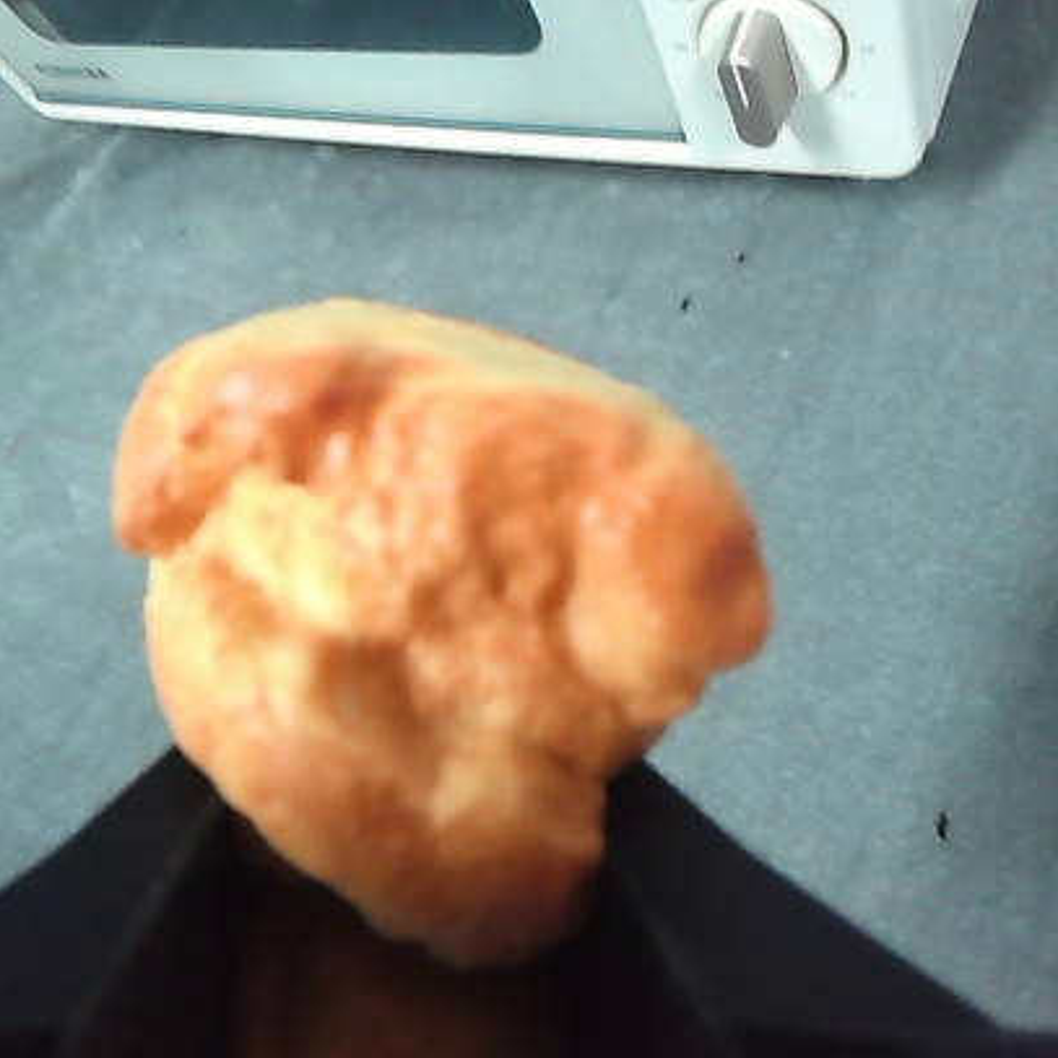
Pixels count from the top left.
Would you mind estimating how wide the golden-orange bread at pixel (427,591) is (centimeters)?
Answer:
4.6 centimeters
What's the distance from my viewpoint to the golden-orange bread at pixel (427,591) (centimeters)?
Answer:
8.0 centimeters
